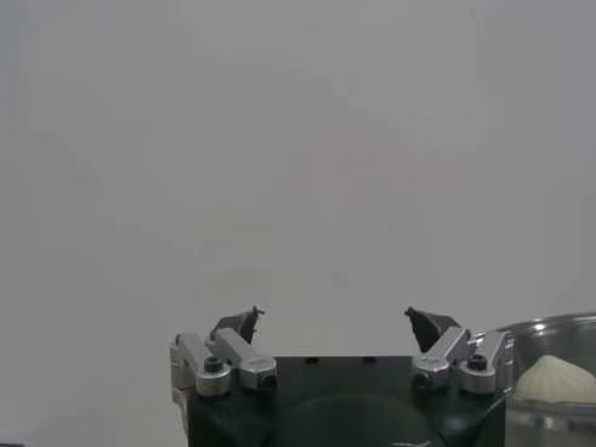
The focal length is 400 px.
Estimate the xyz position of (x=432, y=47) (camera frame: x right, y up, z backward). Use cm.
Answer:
(22.5, 29.2, -65.6)

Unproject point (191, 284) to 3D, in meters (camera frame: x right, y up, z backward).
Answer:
(-0.165, -0.095, -0.627)

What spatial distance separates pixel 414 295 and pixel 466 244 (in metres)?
0.122

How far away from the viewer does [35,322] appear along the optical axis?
2.020 ft

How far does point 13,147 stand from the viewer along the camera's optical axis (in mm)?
608

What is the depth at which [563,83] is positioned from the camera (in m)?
0.683

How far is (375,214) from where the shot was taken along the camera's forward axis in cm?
64.2

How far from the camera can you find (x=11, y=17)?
1.913 ft

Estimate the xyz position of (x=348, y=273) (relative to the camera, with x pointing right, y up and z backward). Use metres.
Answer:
(0.082, -0.080, -0.636)

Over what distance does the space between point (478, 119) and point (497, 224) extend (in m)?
0.180

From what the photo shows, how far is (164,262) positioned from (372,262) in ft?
1.068

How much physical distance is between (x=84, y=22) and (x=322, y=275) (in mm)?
516

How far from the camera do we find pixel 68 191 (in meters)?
0.616

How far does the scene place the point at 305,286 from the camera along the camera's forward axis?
0.633 meters

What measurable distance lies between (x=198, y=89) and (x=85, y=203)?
0.245m

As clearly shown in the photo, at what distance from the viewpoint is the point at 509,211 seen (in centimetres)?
65.5

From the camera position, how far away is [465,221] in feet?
2.131

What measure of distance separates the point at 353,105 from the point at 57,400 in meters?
0.649
